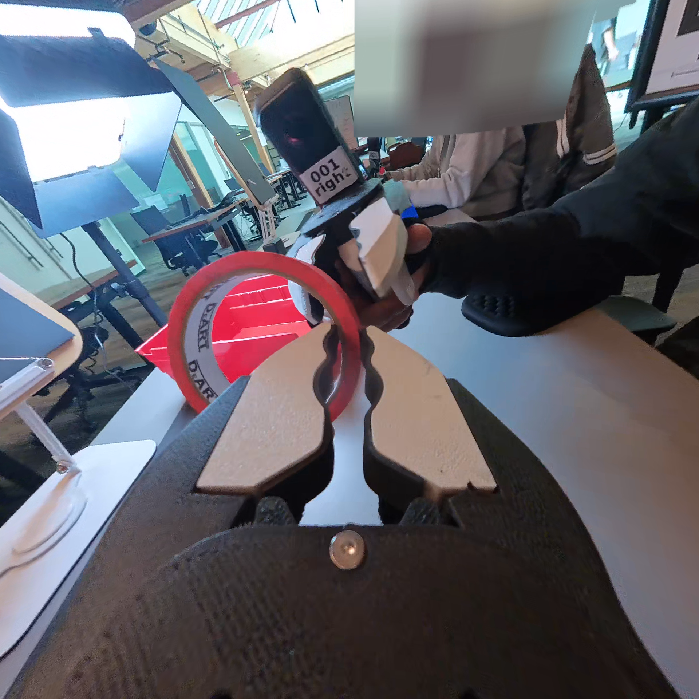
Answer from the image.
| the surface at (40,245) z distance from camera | 409 centimetres. |
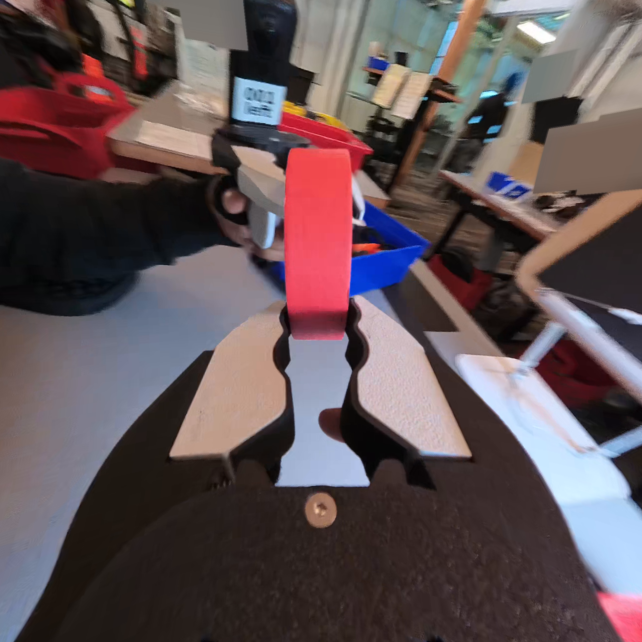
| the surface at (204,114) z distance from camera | 101 centimetres. |
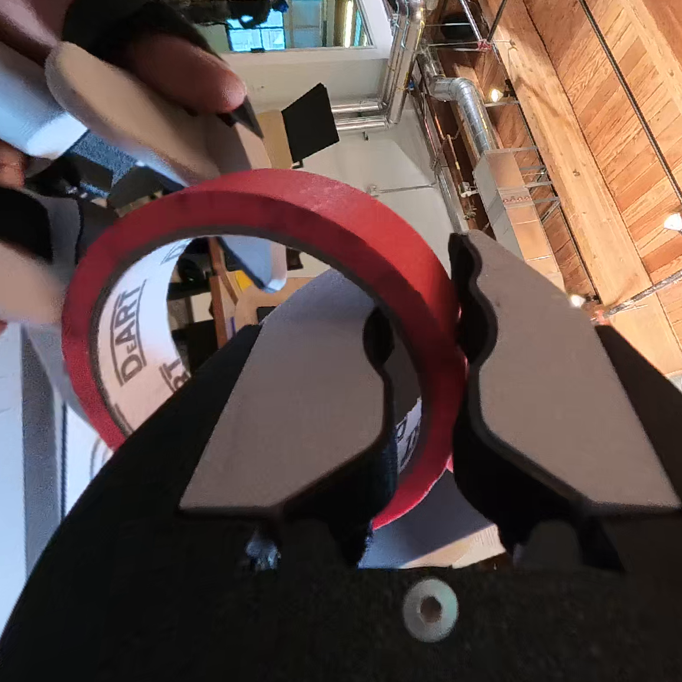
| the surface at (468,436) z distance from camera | 8 centimetres. |
